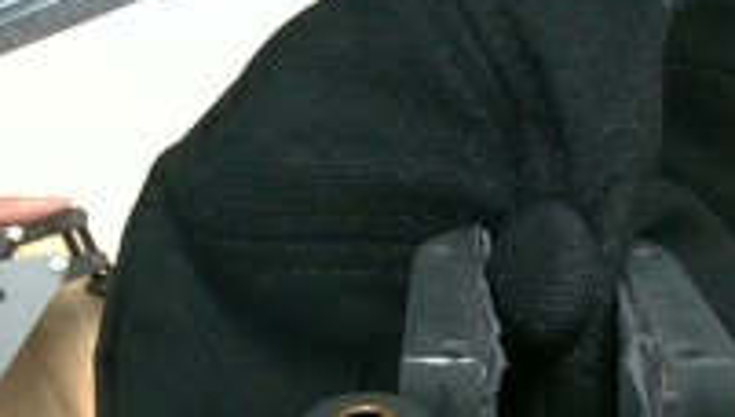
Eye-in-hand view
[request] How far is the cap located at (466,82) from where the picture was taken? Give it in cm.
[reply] 11.2cm.
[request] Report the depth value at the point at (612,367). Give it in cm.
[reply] 9.1cm.
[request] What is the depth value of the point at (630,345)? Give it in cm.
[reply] 8.4cm.
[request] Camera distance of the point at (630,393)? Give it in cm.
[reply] 8.2cm.
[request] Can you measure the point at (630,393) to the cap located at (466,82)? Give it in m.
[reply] 0.050m.
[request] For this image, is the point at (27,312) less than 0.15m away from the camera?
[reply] No.
